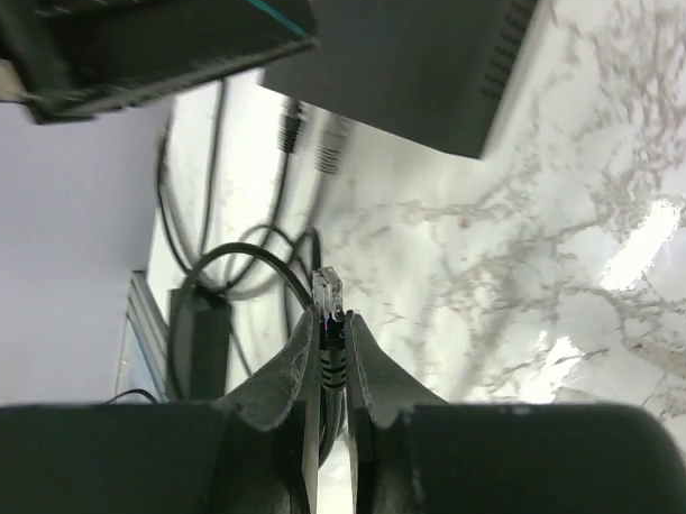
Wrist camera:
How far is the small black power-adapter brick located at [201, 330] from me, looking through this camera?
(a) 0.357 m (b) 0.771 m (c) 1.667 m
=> a
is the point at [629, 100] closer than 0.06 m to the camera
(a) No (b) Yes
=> a
